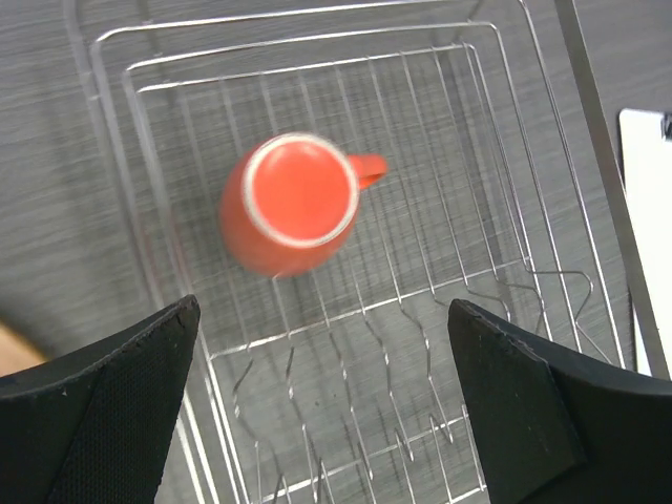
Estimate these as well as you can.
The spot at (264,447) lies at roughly 31.3 cm from the camera.
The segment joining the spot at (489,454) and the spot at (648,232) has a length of 42.8 cm.
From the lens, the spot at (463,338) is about 13.2 cm away.
